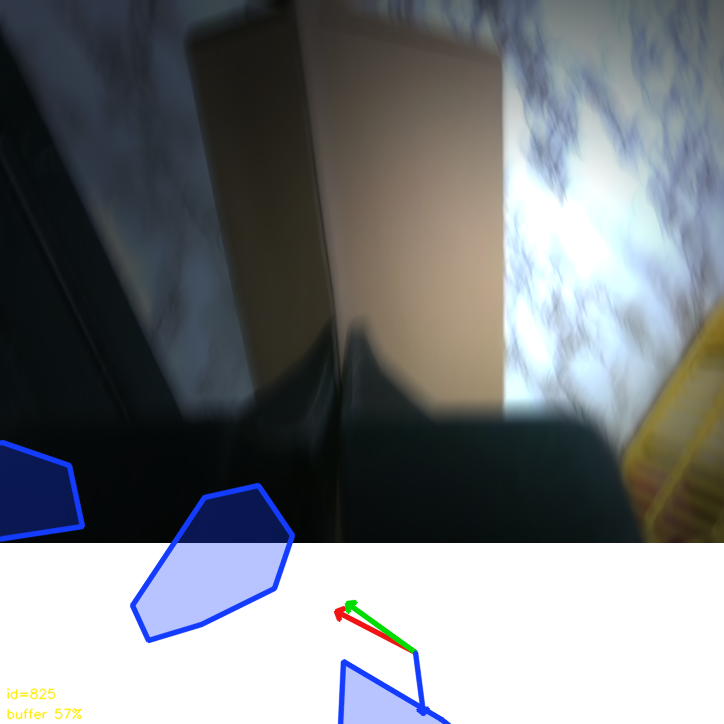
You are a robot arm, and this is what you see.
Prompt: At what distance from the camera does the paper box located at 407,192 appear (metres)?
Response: 0.194 m

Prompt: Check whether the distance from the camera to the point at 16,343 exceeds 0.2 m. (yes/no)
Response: Yes

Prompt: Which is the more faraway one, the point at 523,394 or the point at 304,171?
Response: The point at 523,394

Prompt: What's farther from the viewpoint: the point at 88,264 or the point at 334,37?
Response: The point at 88,264

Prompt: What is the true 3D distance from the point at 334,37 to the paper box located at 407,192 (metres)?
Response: 0.069 m

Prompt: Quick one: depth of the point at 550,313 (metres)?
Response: 0.409 m

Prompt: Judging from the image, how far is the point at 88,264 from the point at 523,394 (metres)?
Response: 0.371 m

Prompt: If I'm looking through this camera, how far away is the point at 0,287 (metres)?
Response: 0.306 m

